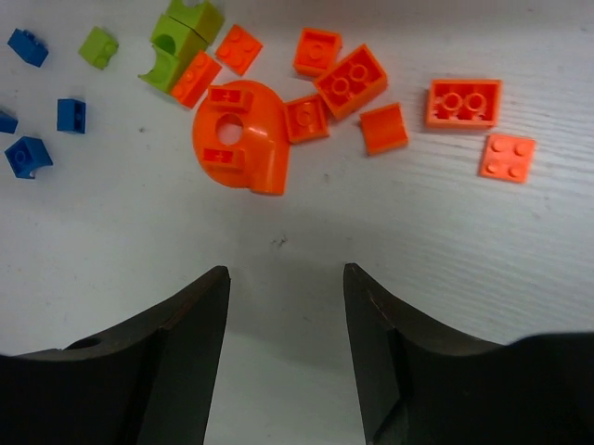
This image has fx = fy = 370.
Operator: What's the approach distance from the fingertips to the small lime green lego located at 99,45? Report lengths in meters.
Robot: 0.094 meters.
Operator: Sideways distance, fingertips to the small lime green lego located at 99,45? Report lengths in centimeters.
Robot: 8.8 centimeters to the left.
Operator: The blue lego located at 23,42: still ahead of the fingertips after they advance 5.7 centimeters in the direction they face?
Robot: Yep.
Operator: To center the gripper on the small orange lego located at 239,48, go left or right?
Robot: Left.
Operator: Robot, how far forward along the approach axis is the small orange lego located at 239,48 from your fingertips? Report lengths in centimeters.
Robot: 7.9 centimeters.
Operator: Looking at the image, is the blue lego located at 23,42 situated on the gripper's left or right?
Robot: Left.
